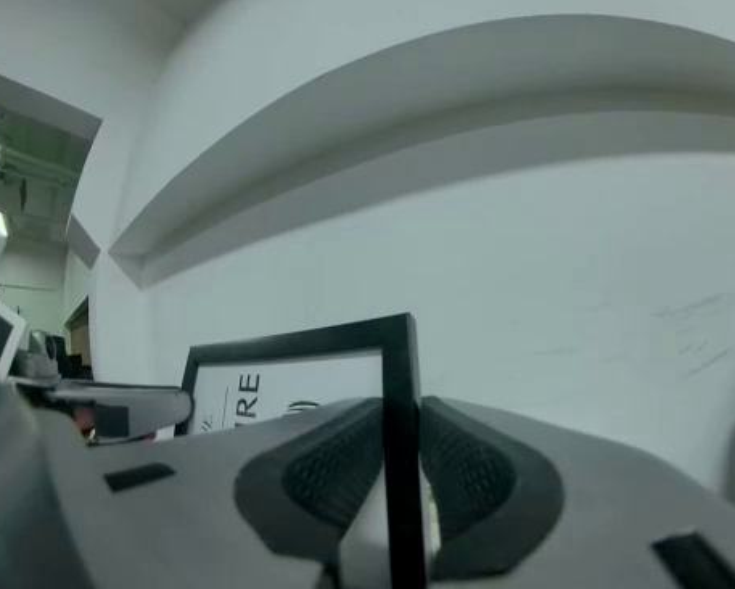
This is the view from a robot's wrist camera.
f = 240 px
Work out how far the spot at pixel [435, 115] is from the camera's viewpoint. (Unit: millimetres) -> 367mm
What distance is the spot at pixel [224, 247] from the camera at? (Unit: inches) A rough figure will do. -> 23in
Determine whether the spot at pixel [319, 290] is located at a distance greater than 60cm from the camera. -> no
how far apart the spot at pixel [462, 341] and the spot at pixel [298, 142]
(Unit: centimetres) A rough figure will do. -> 47cm
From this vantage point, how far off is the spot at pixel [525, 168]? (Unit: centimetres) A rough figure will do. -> 31cm
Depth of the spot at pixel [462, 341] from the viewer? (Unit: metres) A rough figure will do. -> 0.35m
